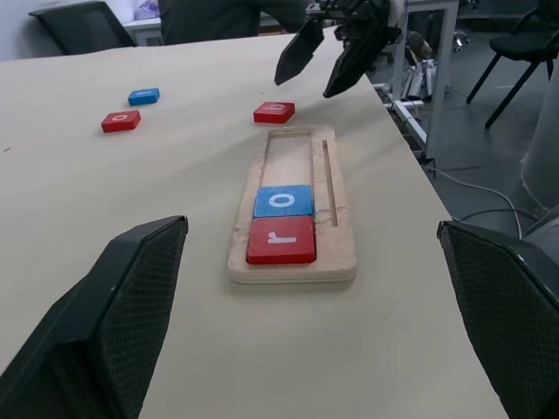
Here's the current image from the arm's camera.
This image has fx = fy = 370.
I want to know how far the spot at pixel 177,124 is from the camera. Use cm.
around 35.4 centimetres
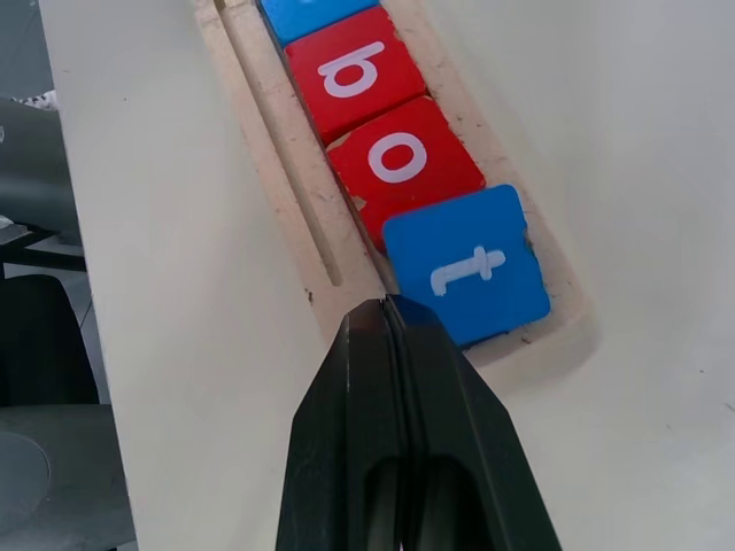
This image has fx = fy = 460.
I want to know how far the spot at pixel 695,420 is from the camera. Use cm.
around 9.8 centimetres
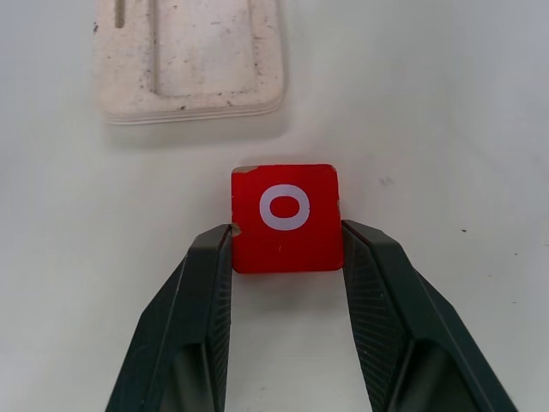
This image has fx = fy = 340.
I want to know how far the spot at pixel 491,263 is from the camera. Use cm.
around 10.6 centimetres
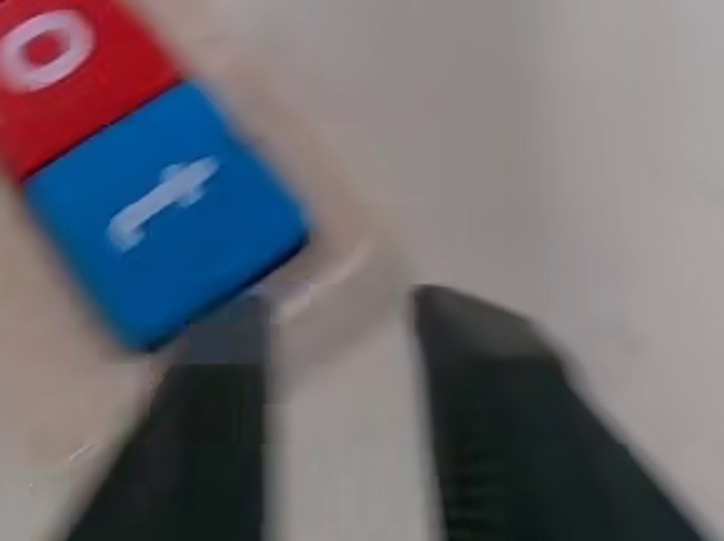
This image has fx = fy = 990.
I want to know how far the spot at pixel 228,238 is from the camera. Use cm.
around 14.5 centimetres
